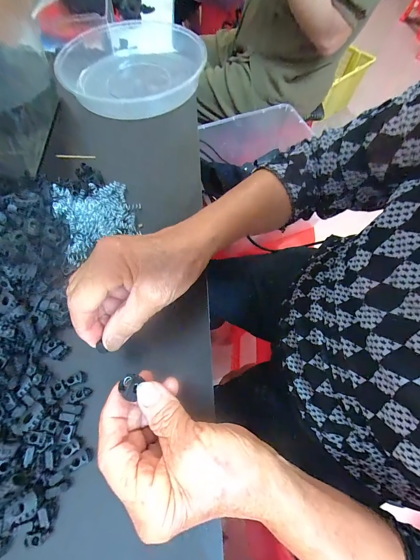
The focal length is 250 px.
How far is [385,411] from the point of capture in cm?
19.6

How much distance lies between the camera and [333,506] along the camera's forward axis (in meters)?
0.172

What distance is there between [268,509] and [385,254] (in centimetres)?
19.9

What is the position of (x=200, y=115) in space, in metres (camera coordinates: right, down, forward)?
(-0.032, -0.551, 0.827)

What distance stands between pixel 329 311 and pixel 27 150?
0.447 m

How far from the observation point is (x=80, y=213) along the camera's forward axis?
28.7 cm

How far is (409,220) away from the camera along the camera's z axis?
18.6 cm

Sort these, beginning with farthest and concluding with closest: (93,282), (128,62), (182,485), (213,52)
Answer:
(213,52), (128,62), (93,282), (182,485)

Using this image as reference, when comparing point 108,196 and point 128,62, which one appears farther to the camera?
point 128,62

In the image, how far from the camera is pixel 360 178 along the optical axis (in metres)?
0.237

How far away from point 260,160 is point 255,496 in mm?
695

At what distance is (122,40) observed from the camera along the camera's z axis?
66.2cm

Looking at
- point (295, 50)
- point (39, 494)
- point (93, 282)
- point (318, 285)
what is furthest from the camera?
point (295, 50)

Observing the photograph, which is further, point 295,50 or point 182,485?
point 295,50

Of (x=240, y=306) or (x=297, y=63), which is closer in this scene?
(x=240, y=306)

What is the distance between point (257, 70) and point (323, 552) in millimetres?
922

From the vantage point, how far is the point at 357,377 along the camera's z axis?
0.223 metres

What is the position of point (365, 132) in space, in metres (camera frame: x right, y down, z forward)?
(0.139, -0.132, 0.221)

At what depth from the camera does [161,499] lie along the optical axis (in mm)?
133

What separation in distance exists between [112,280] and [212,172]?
41.4cm

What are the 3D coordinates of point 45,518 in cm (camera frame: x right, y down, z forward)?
(-12.2, 17.6, 18.3)

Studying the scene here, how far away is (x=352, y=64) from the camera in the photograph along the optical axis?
1358 millimetres

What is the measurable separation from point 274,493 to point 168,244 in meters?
0.175
